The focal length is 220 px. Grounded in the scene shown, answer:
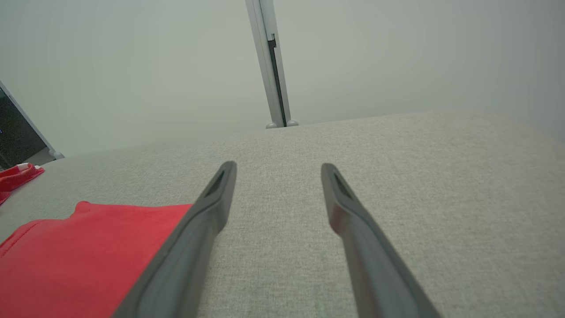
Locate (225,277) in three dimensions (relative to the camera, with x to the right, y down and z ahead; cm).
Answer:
(-4.8, 10.4, 18.3)

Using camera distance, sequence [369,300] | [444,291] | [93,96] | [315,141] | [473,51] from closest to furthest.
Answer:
[369,300]
[444,291]
[315,141]
[473,51]
[93,96]

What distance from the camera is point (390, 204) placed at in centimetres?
21.5

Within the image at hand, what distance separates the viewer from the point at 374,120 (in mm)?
391

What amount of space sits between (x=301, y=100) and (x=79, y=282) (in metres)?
0.624

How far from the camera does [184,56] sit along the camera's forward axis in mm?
635

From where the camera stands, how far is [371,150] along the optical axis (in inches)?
11.73

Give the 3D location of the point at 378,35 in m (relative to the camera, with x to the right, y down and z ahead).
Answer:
(0.253, -0.316, 0.552)

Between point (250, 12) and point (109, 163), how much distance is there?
0.491 meters

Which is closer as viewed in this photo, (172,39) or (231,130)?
(172,39)

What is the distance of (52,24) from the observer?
61.3 cm

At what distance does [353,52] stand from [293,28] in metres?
0.174

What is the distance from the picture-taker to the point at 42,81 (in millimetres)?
723

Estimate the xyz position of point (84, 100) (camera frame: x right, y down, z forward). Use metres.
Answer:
(-0.705, -0.203, 0.751)

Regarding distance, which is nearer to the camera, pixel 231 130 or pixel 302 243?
pixel 302 243

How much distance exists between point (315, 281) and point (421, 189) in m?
0.149

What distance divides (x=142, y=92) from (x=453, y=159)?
0.844 metres

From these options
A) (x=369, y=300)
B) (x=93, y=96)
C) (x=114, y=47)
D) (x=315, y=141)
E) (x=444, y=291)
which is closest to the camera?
(x=369, y=300)

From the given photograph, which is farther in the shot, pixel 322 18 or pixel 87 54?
pixel 87 54

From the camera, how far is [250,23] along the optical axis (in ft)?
1.874

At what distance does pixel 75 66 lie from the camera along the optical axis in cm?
68.2

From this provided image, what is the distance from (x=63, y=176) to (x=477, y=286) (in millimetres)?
639

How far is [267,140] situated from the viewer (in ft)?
1.244
